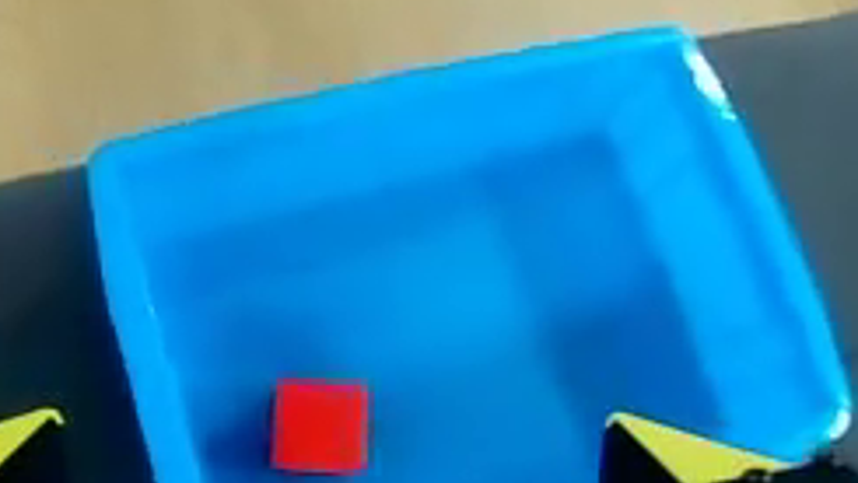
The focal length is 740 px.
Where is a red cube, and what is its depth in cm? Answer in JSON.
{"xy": [316, 411], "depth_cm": 22.5}
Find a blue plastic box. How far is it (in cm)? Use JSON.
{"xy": [534, 243], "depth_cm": 29.2}
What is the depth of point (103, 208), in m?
0.208
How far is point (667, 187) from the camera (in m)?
0.284
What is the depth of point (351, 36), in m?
1.198
